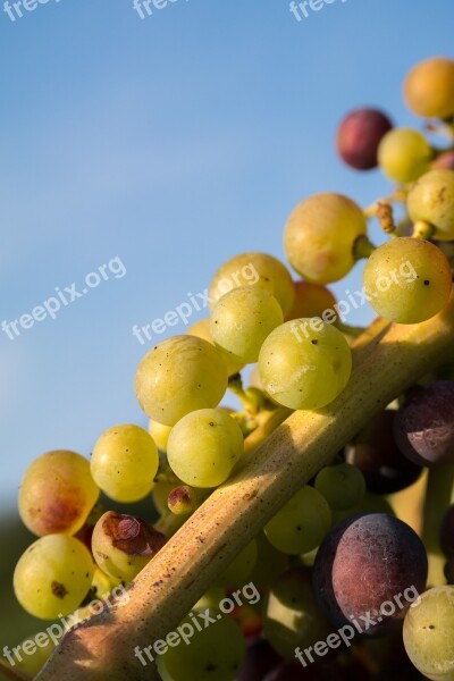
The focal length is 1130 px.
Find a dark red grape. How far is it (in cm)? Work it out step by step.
Position in the image: (369, 573)
Edge pixels: (344, 641), (394, 518)
Size in pixels = sqrt((394 - 344)^2 + (641 - 518)^2) = 133 px
True size: about 1.6 cm
Distance = focal length * true size / size in pixels = 1130 * 1.6 / 133 = 13.6 cm
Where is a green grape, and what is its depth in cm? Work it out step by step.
Position in the image: (181, 378)
Edge pixels: (139, 402), (221, 355)
Size in pixels = sqrt((221 - 139)^2 + (402 - 355)^2) = 95 px
True size: about 1.2 cm
Distance = focal length * true size / size in pixels = 1130 * 1.2 / 95 = 14.3 cm
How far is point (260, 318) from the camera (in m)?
0.146
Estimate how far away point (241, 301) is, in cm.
14.6
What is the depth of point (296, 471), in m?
0.137
